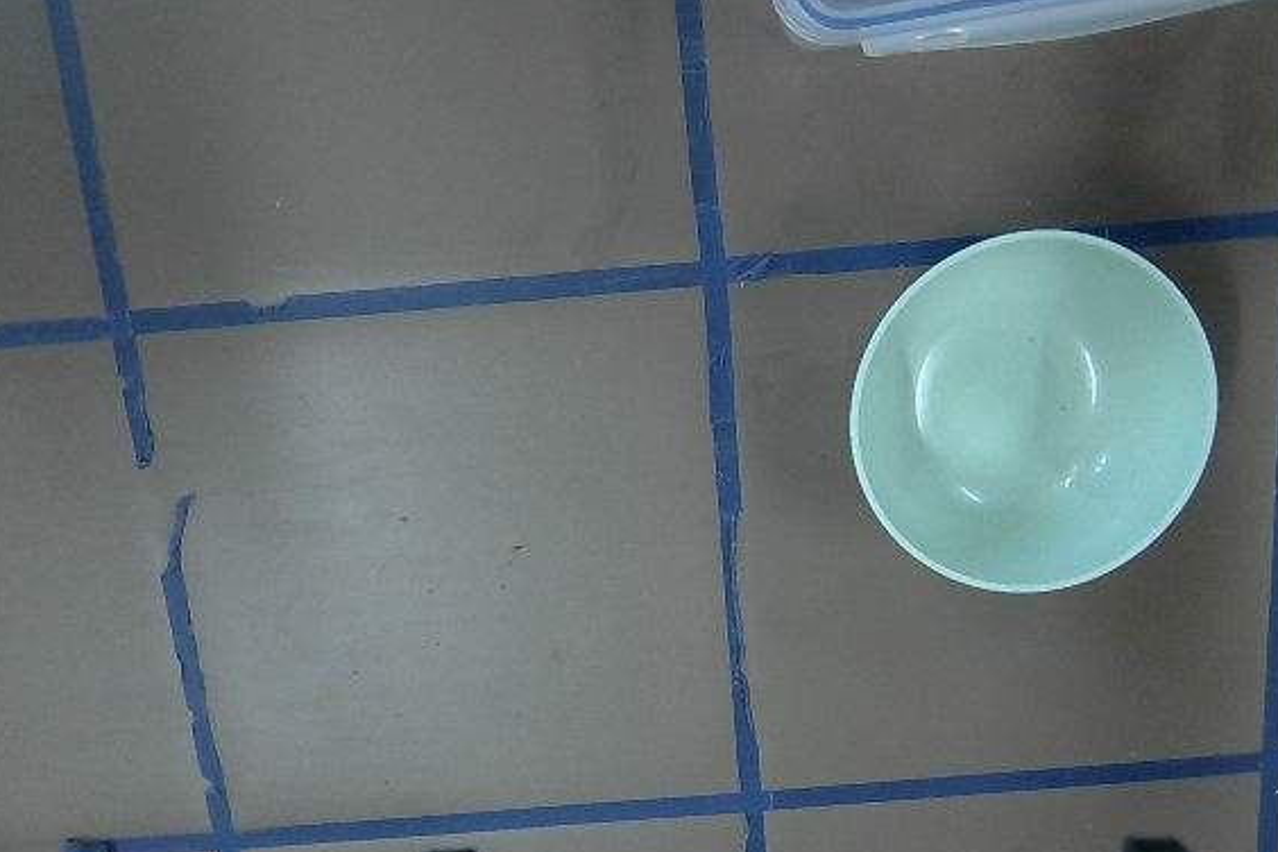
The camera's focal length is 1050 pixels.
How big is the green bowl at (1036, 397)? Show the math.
Physical size ~ 13.5 cm
Edges: (901, 543), (1166, 279)
Size in pixels = sqrt((1166 - 901)**2 + (543 - 279)**2) = 374 px
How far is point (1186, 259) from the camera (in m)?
0.431
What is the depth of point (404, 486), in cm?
45.3
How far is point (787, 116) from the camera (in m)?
0.418
